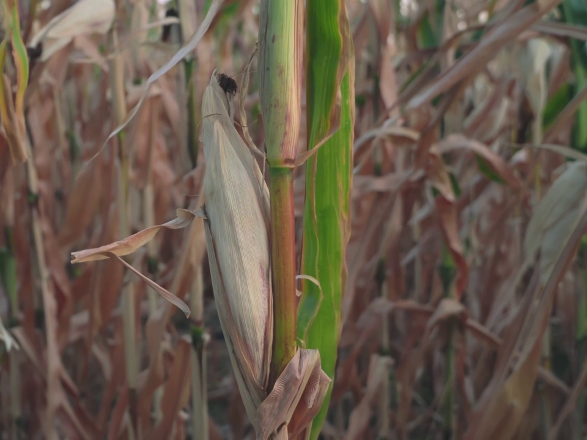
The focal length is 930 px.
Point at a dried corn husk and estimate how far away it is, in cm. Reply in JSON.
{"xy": [242, 277], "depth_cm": 64.0}
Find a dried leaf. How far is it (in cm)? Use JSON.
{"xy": [133, 239], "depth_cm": 66.3}
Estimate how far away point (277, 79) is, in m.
0.616
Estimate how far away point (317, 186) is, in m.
0.696
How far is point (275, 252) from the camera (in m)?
0.647
